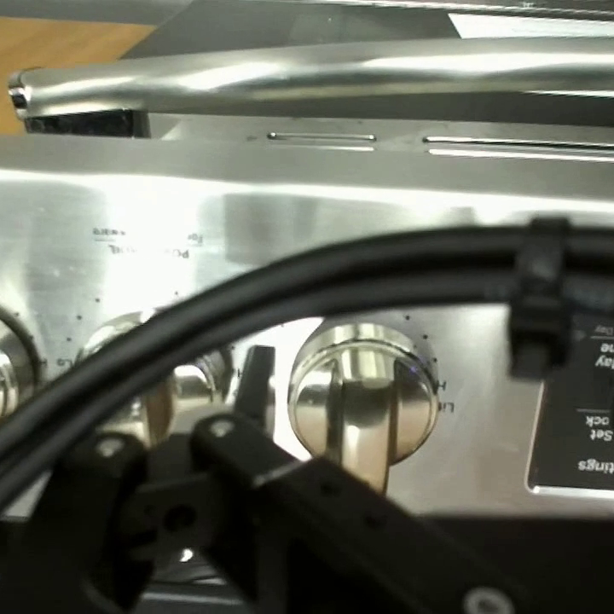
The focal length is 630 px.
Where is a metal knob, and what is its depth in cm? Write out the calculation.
Position in the image: (364, 401)
Opposite edges: (295, 359), (429, 434)
Span in the image = sqrt((429 - 295)^2 + (434 - 359)^2) = 154 px
Actual span ≈ 5.1 cm
Distance = focal length * actual span / span in the image = 630 * 5.1 / 154 = 20.9 cm
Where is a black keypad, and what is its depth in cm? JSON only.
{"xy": [573, 443], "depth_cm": 22.5}
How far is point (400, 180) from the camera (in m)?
0.201
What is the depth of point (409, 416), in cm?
20.1
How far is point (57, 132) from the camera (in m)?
0.312
